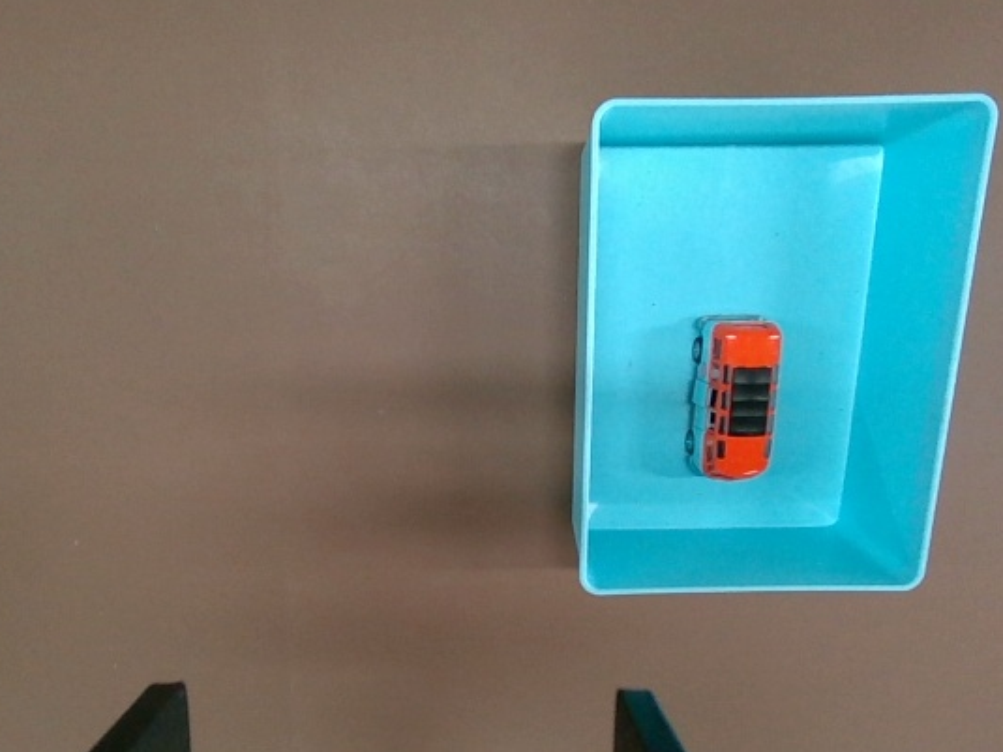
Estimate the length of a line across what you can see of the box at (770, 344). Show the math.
True size: about 24.2 cm
Edge pixels: (578, 339), (960, 349)
Apparent size = sqrt((960 - 578)^2 + (349 - 339)^2) = 382 px
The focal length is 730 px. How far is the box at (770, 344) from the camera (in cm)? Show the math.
Distance from the camera = focal length * true size / apparent size = 730 * 24.2 / 382 = 46.2 cm
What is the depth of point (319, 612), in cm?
62.0
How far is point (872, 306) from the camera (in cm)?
54.3
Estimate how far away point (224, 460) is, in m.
0.590
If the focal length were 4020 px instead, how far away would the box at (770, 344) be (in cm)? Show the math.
Distance from the camera = focal length * true size / apparent size = 4020 * 24.2 / 382 = 254.7 cm
